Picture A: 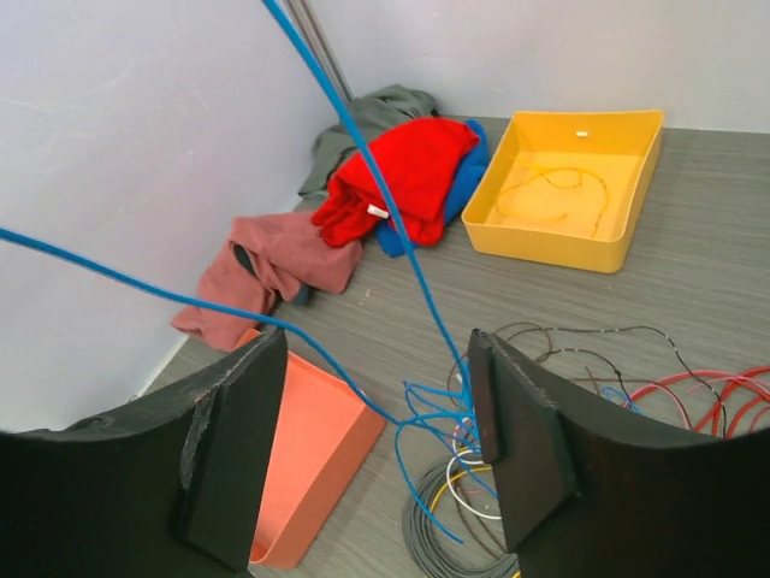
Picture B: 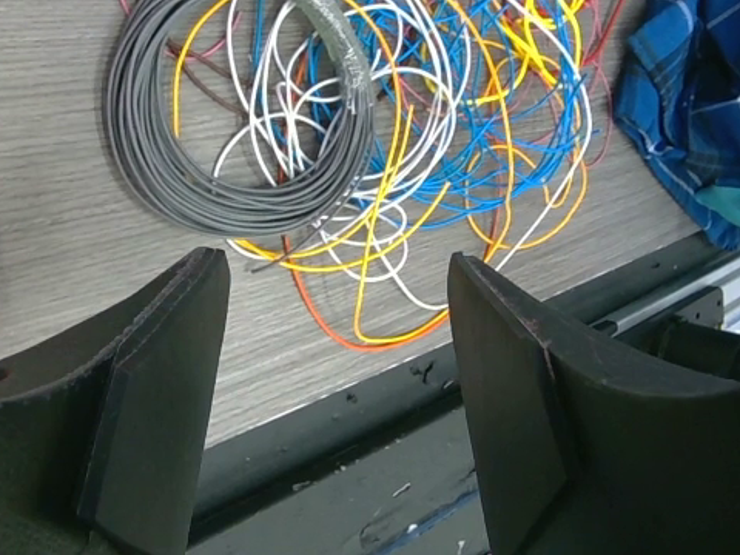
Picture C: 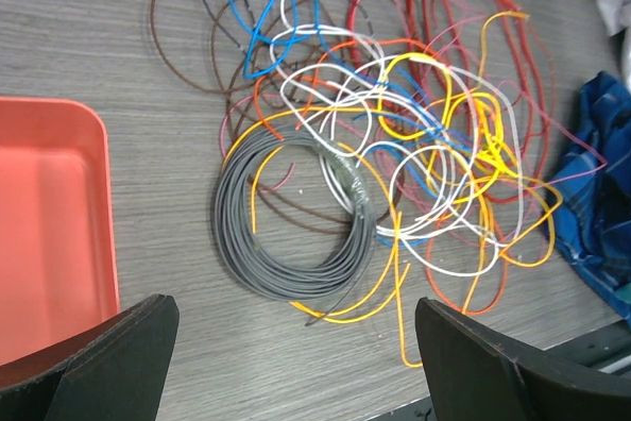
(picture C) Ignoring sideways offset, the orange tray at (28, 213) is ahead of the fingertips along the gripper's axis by 3.0 inches.
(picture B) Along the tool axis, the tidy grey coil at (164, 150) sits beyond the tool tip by 3.4 inches.
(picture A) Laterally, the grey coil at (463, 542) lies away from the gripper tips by 2.8 inches right.
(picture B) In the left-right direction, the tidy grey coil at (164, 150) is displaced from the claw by 2.8 inches left.
